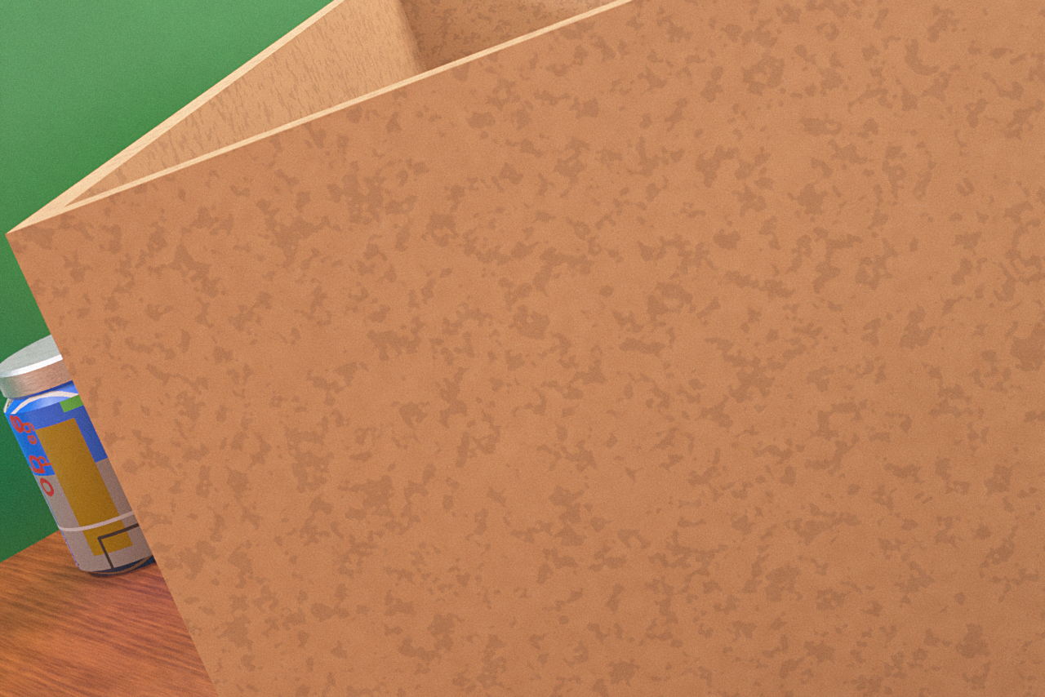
(1) I need the actual distance from pixel (x=825, y=521) to pixel (x=756, y=601), not the on-screen one. Use m. Answer in a sentence.
Solution: Taking depth into account, pixel (x=825, y=521) and pixel (x=756, y=601) are 0.025 meters apart.
(2) Could you estimate how far pixel (x=491, y=73) is from the camera (m)? Answer in a sentence.
Solution: The z-distance from the camera to pixel (x=491, y=73) is 0.388 meters.
(3) How far is pixel (x=506, y=602) to pixel (x=41, y=51) (m)? Answer in a sentence.
Solution: The Euclidean distance from pixel (x=506, y=602) to pixel (x=41, y=51) measures 0.694 meters.
(4) Can you tell if pixel (x=400, y=529) is more than 0.18 meters away from the camera? Answer yes or no.
Solution: Yes
(5) What is the depth value of pixel (x=825, y=521) (m)? Answer in a sentence.
Solution: Relative to the camera, pixel (x=825, y=521) sits at a depth of 0.412 meters.
(6) Report the depth value at pixel (x=506, y=602). Use m. Answer in a sentence.
Solution: Judging by eye, pixel (x=506, y=602) is 0.422 meters from the camera.
